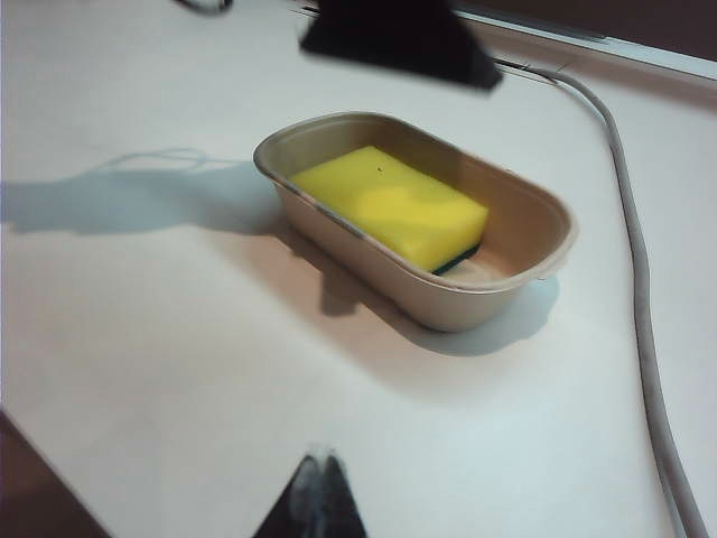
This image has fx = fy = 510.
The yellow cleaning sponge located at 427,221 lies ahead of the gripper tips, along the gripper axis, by 200mm.
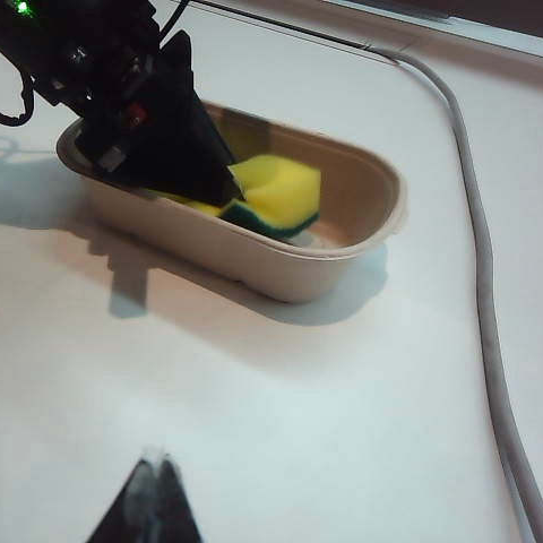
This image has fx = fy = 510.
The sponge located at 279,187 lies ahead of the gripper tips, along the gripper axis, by 203mm.
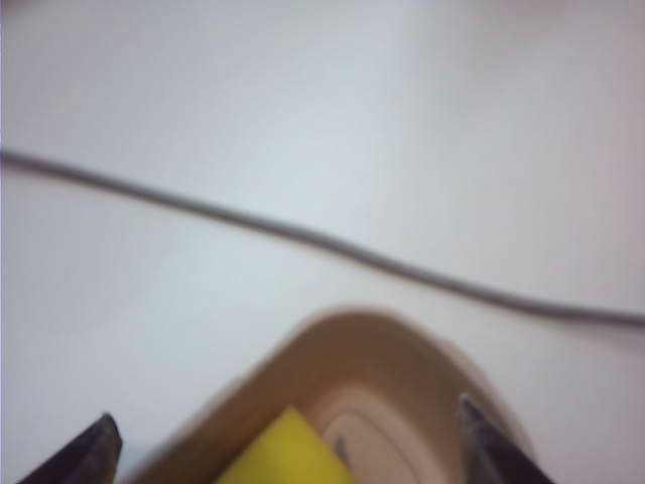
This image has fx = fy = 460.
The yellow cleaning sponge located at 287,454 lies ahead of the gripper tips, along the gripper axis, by 50mm.
